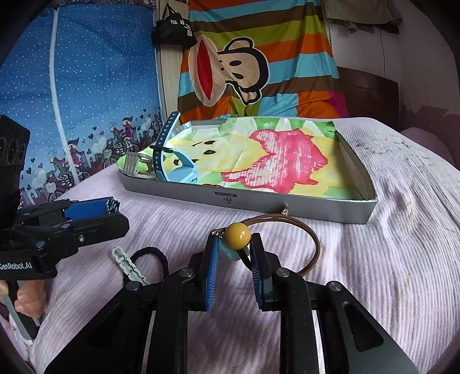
1. Does the width of the yellow bead at (237, 235) exceed 7.1mm?
yes
2. Which object lies further away from the lens, the brown hair elastic at (313, 244) or the yellow bead at (237, 235)? Reply in plain English.
My answer is the brown hair elastic.
3. The yellow bead at (237, 235) from the brown hair elastic at (313, 244), distance? Report lengths in mm. A rough figure will do. Reply in plain English.
Around 75mm, point to point.
